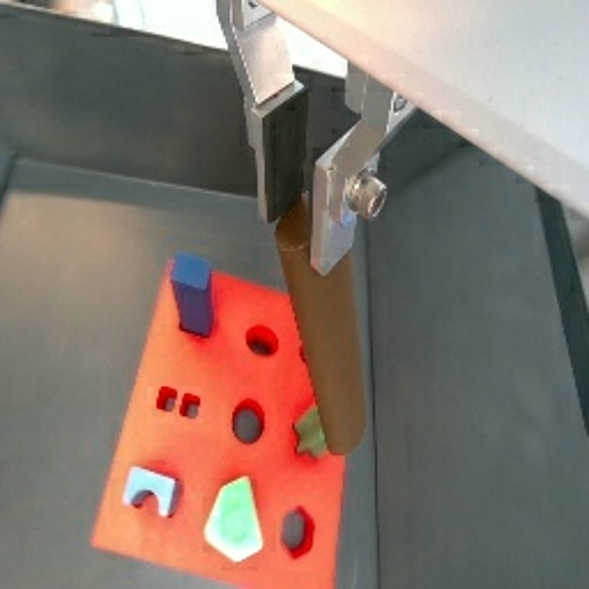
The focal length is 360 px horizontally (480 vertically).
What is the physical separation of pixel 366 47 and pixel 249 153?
1.388 ft

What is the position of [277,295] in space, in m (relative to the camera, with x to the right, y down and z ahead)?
(-0.013, 0.001, 0.429)

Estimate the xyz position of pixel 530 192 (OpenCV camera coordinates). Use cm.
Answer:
(26.9, -8.5, 39.5)

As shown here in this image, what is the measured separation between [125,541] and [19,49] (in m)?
0.41

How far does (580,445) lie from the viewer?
1.037ft

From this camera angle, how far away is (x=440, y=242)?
45.2cm

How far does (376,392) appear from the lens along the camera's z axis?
458 millimetres

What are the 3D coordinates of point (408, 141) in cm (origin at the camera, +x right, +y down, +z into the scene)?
(15.5, -14.8, 46.1)

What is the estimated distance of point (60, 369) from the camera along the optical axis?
0.41 metres

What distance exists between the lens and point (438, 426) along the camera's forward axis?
39.7 centimetres

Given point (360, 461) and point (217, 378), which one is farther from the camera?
point (360, 461)

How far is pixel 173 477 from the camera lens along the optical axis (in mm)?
353

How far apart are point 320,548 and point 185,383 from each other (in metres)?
0.19

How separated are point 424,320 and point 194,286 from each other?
11.08 inches

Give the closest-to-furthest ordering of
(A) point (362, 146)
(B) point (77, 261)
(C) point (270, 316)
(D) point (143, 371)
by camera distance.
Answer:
(A) point (362, 146), (D) point (143, 371), (C) point (270, 316), (B) point (77, 261)

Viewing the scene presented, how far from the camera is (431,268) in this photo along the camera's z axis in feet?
1.48

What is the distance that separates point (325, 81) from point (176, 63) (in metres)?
0.17

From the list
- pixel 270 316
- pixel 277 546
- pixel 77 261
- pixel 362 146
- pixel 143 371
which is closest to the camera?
pixel 362 146

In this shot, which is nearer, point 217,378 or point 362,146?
point 362,146

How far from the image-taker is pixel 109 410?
406 millimetres

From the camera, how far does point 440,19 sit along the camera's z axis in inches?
2.54

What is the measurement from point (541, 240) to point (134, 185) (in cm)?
49.9
